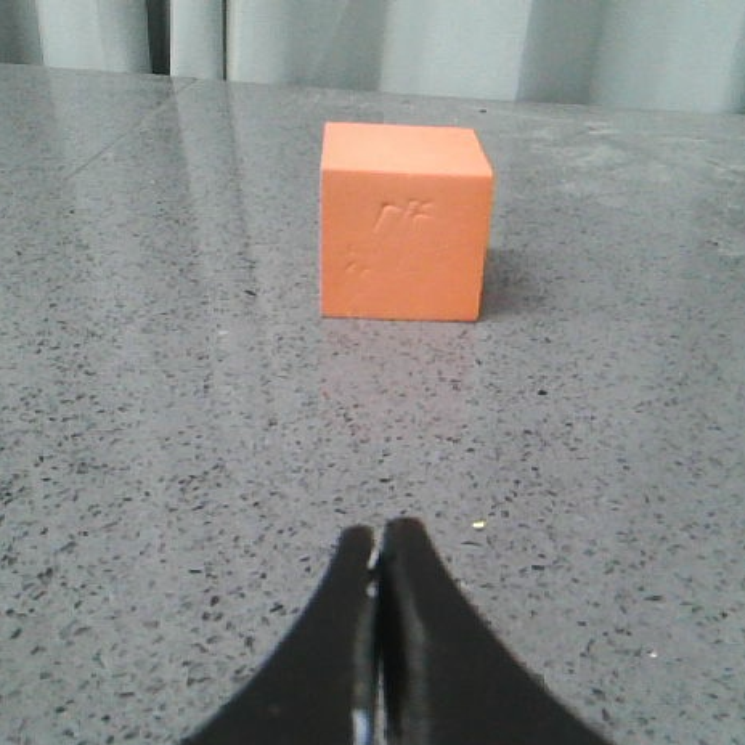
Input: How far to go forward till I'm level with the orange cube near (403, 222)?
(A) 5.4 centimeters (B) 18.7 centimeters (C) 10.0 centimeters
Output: B
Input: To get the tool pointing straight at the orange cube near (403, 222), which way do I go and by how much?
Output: right by 0.5 centimeters, up by 2.0 centimeters
